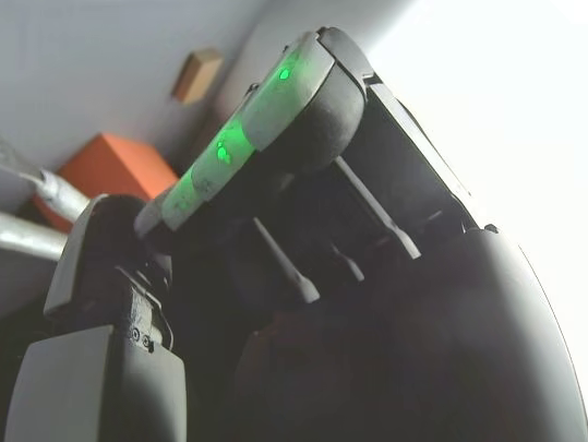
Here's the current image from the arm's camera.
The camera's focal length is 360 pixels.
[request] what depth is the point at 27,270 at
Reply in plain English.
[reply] I'd say 504 millimetres.
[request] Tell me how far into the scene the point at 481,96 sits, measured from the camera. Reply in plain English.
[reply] About 338 millimetres.
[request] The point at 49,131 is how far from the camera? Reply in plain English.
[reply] Looks like 303 millimetres.
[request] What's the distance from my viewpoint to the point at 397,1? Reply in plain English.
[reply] Roughly 324 millimetres from the viewpoint.
